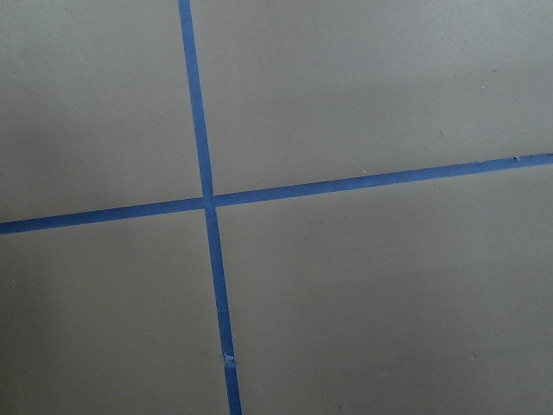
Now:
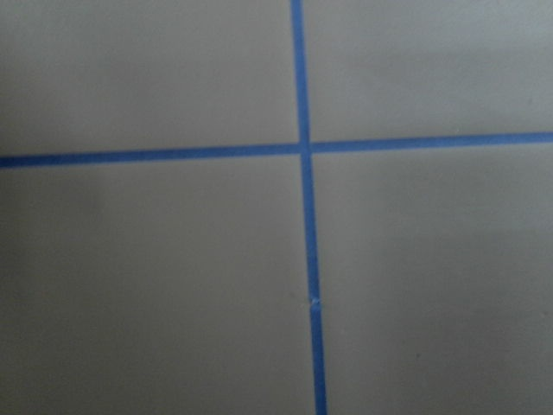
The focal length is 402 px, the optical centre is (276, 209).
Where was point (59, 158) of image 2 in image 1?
out of view
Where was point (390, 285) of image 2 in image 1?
[307, 338]
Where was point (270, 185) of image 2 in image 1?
[175, 242]
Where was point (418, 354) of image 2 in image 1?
[342, 410]
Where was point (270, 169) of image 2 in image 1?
[175, 226]
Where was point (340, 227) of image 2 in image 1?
[250, 280]
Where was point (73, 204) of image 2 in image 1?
out of view
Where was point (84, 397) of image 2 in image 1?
out of view
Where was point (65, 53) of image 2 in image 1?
out of view
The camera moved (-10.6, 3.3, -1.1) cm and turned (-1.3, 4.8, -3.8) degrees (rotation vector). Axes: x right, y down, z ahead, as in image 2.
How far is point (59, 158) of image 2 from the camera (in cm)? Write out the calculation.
In image 1: out of view, so can't triangulate
Depth ≈ 32.5 cm
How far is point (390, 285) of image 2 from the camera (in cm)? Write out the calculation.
In image 1: (307, 338)
Lens distortion: small
Without the rotation = (307, 338) rotated by (1.3, -4.8, 3.8) degrees = (265, 328)
Disparity in x = 265 − 390 = -125 px
Pixels from centre = 265 − 276 = -11 px
Depth = (focal length × move right − pixels from centre × move ahead) / disparity = (402 × (-10.6) − (-11) × (-1.1)) / (-125) = (-4261.2 − 12.1) / (-125) = -4273.3 / (-125) = 34.2 cm
